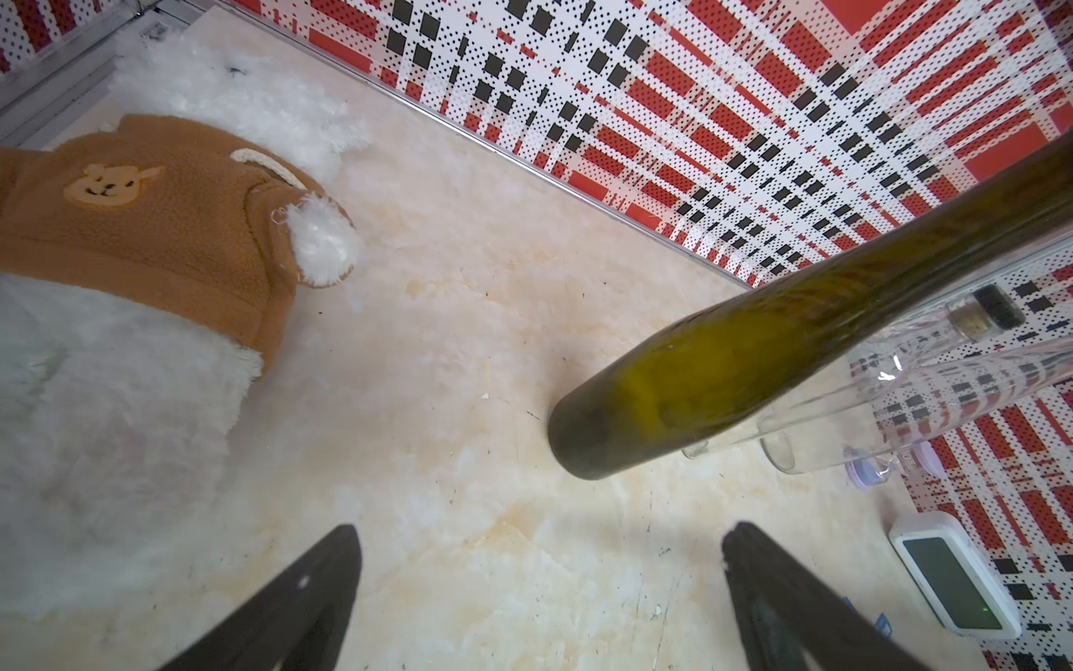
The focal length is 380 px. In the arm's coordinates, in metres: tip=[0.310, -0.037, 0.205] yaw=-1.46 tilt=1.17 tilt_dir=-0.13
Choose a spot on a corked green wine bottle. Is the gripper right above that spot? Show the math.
Corked green wine bottle: pixel (694, 381)
Going straight down, the gripper lands at: (387, 595)
Gap right in the image ≈ 0.122 m
Gap up in the image ≈ 0.094 m
Image right, in the arm's axes = (cos(yaw), sin(yaw)) = (cos(-1.46), sin(-1.46)) = (0.111, -0.994)
Image up, in the arm's axes = (-sin(yaw), cos(yaw)) = (0.994, 0.111)
Move = gap right × image right + gap up × image up = 0.122 × (0.111, -0.994) + 0.094 × (0.994, 0.111) = (0.107, -0.111) m
New position = tip + move = (0.310, -0.037) + (0.107, -0.111) = (0.417, -0.148) m
Distance to move = √(0.107² + (-0.111)²) = 0.154 m
Lined up (within 0.02 m)? 0.154 ≥ 0.02, so no
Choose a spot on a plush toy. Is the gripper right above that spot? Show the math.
Plush toy: pixel (169, 227)
Going straight down, the gripper lands at: (387, 595)
Gap right in the image ≈ -0.150 m
Gap up in the image ≈ 0.127 m
Image right, in the arm's axes = (cos(yaw), sin(yaw)) = (cos(-1.46), sin(-1.46)) = (0.111, -0.994)
Image up, in the arm's axes = (-sin(yaw), cos(yaw)) = (0.994, 0.111)
Move = gap right × image right + gap up × image up = -0.150 × (0.111, -0.994) + 0.127 × (0.994, 0.111) = (0.110, 0.163) m
New position = tip + move = (0.310, -0.037) + (0.110, 0.163) = (0.420, 0.126) m
Distance to move = √(0.110² + 0.163²) = 0.197 m
Lined up (within 0.02 m)? 0.197 ≥ 0.02, so no
